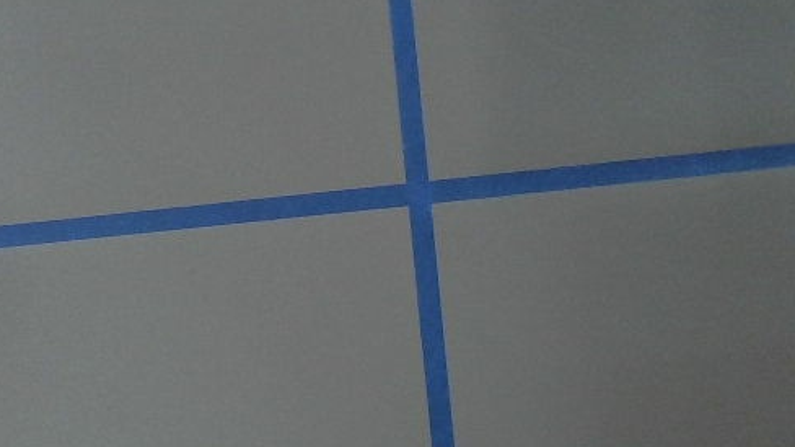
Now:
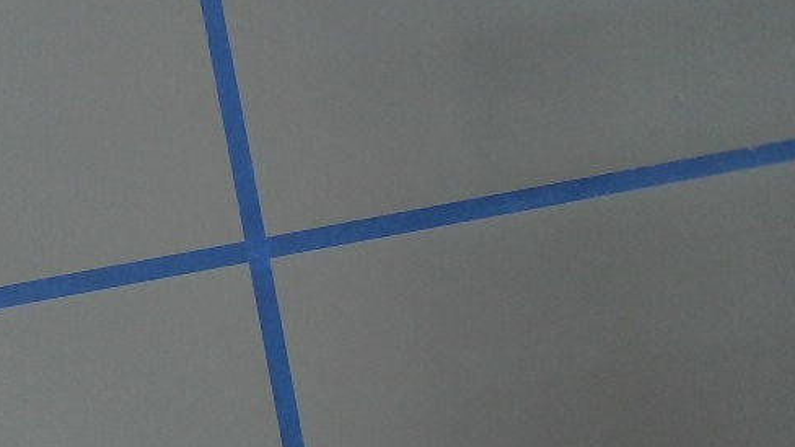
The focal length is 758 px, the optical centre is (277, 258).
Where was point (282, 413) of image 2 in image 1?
[430, 367]
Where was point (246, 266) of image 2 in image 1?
[405, 210]
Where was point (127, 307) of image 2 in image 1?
[276, 242]
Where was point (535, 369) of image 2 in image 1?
[705, 345]
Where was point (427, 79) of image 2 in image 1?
[618, 25]
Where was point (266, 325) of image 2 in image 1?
[421, 273]
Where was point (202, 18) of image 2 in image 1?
out of view
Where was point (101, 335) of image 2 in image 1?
[247, 268]
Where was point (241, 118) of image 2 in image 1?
[414, 52]
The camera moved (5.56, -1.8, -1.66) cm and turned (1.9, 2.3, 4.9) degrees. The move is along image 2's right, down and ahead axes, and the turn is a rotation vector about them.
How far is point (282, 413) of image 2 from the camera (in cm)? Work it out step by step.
In image 1: (430, 367)
Lens distortion: small
Corrected for the turn = (430, 367) rotated by (-1.9, -2.3, -4.9) degrees = (409, 380)
Parallax in x = 409 - 282 = 127 px
Pixels from centre = 409 - 277 = 132 px
Depth = (focal length * move right - pixels from centre * move ahead) / parallax = (758 * 5.56 - 132 * (-1.66)) / 127 = (4214.48 - (-219.12)) / 127 = 4433.6 / 127 = 34.9 cm
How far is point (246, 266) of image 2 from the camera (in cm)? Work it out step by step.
In image 1: (405, 210)
Lens distortion: small
Corrected for the turn = (405, 210) rotated by (-1.9, -2.3, -4.9) degrees = (370, 226)
Parallax in x = 370 - 246 = 124 px
Pixels from centre = 370 - 277 = 93 px
Depth = (focal length * move right - pixels from centre * move ahead) / parallax = (758 * 5.56 - 93 * (-1.66)) / 124 = (4214.48 - (-154.38)) / 124 = 4368.86 / 124 = 35.2 cm
